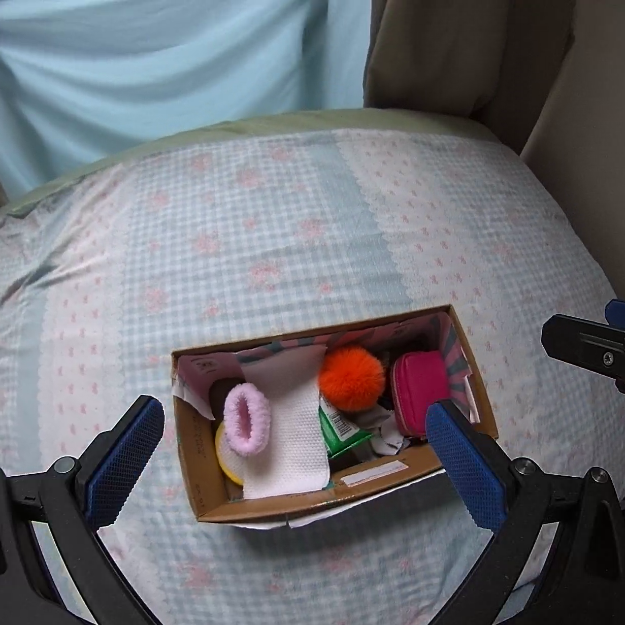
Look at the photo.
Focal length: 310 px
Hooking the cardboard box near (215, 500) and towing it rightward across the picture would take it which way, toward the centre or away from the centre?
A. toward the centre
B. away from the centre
A
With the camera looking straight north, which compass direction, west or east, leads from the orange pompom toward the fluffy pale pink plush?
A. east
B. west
B
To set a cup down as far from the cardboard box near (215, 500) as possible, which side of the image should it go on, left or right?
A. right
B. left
A
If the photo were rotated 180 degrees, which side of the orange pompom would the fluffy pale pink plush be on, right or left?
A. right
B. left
A
